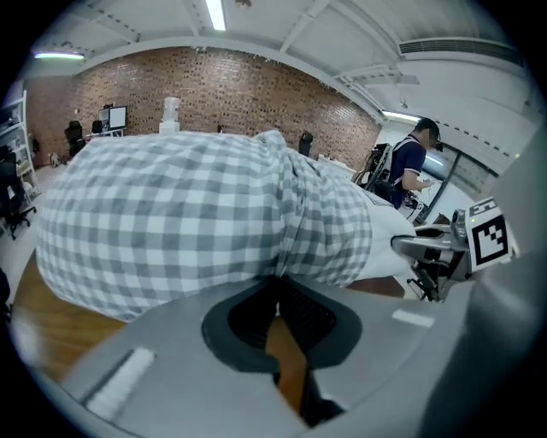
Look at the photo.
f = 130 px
range offset the spot at pixel column 351, row 129 behind the spot at pixel column 253, row 109: 0.85m.
estimated depth of the spot at pixel column 277, row 115: 2.38m.
camera range to the spot at pixel column 234, row 125: 2.26m.
sensor-to-spot at pixel column 333, row 114 distance: 2.66m.
the spot at pixel column 335, row 104 distance from viewpoint: 2.52m.
the spot at pixel column 335, row 104 distance from the spot at pixel column 253, row 109: 2.07m.
the spot at pixel column 290, row 119 distance to camera: 2.51m.
